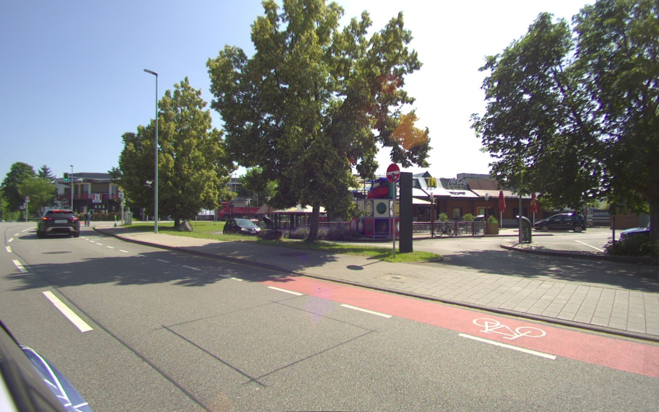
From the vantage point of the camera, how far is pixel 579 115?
14132 mm

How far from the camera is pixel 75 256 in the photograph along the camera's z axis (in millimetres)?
11650

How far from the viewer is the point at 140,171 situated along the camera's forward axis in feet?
86.8

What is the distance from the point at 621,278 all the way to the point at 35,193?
271 ft

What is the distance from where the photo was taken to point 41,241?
17.6m

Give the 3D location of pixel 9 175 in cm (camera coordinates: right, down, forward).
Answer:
(-6476, -593, 7034)

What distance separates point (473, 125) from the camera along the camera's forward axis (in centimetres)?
1467

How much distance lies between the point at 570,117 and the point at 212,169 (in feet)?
80.1

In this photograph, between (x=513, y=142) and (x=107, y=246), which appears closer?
(x=513, y=142)

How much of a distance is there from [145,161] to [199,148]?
13.7ft

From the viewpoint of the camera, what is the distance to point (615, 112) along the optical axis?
1266 cm

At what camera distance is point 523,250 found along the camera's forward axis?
51.1 ft

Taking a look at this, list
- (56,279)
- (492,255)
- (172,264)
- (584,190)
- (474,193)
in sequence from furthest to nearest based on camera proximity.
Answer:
(474,193) > (584,190) > (492,255) > (172,264) > (56,279)

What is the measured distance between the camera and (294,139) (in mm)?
11192

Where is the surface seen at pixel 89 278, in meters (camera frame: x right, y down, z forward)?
(-5.14, 1.57, 7.50)

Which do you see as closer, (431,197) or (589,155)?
(589,155)

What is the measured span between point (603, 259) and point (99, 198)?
236 feet

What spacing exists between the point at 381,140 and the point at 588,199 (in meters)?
8.91

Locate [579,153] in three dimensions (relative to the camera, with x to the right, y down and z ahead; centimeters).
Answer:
(1026, -199, 1377)

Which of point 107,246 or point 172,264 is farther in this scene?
point 107,246

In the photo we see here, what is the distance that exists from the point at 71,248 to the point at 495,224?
84.9ft

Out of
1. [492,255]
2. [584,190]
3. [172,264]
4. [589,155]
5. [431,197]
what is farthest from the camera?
[431,197]

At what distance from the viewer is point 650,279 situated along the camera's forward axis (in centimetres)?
792
